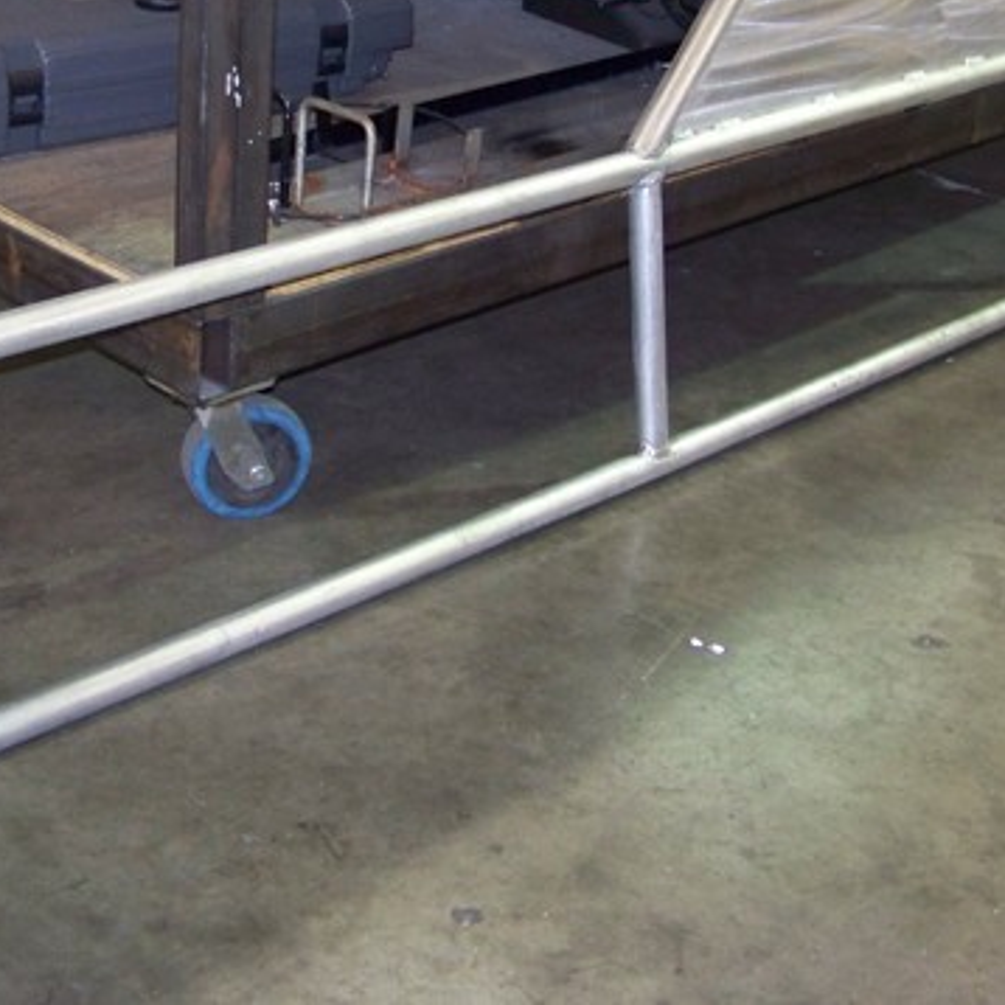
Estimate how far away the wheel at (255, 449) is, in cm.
247.0
